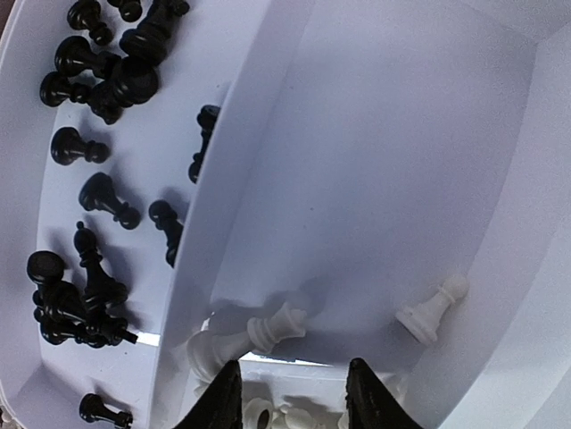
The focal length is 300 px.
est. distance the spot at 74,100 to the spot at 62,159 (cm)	2.5
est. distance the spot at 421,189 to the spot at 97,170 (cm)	11.8
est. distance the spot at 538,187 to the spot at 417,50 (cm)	5.5
